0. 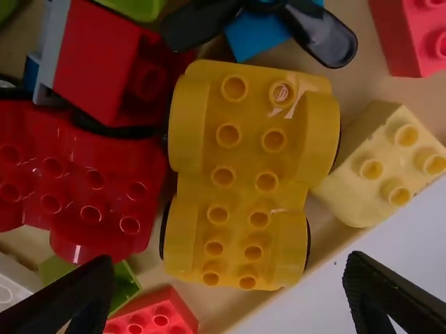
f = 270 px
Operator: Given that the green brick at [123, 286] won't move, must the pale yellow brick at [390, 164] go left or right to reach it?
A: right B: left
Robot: B
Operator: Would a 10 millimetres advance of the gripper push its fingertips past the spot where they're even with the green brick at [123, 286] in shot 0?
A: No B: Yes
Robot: A
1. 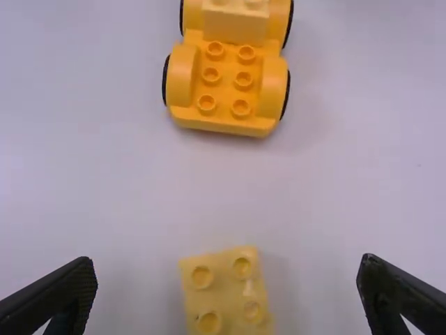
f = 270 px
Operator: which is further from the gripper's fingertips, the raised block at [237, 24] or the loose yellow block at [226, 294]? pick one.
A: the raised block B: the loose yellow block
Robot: A
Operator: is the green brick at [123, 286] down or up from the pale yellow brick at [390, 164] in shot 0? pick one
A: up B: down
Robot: B
